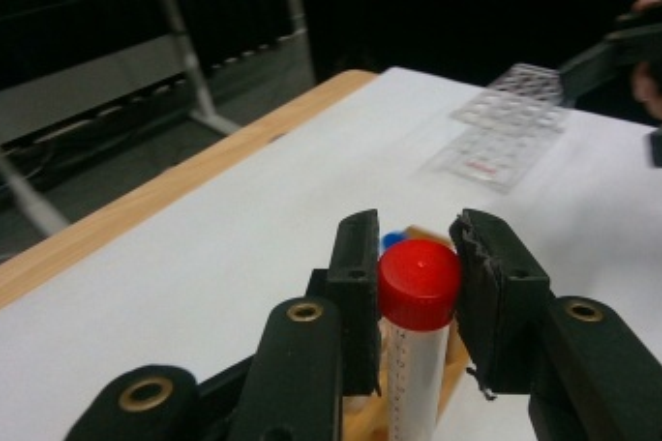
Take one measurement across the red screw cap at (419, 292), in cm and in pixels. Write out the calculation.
Actual span ≈ 1.9 cm
Edges: (419, 240), (419, 329)
Apparent span = 329 - 240 = 89 px
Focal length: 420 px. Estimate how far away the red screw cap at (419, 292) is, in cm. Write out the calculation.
Distance from the camera = focal length · actual span / apparent span = 420 · 1.9 / 89 = 9.0 cm
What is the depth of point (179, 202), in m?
0.48
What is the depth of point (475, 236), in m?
0.09
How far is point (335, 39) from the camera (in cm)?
156.0
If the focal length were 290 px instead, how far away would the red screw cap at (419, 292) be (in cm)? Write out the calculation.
Distance from the camera = focal length · actual span / apparent span = 290 · 1.9 / 89 = 6.2 cm
